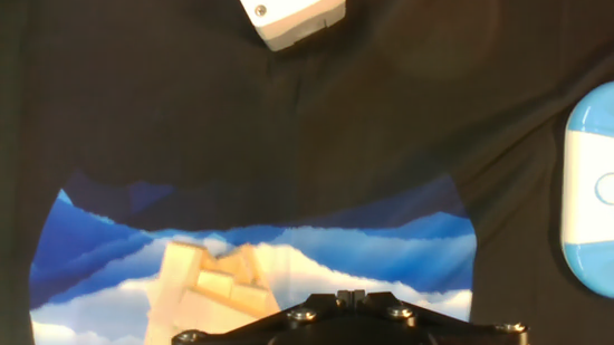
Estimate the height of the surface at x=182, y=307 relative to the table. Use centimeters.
~6.1 centimeters
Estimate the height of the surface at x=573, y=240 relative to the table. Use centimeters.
~1.8 centimeters
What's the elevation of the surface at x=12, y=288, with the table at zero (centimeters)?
~0.0 centimeters
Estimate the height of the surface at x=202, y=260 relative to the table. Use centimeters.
~5.0 centimeters
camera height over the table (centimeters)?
~40.8 centimeters
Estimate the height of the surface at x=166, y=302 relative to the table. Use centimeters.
~5.7 centimeters
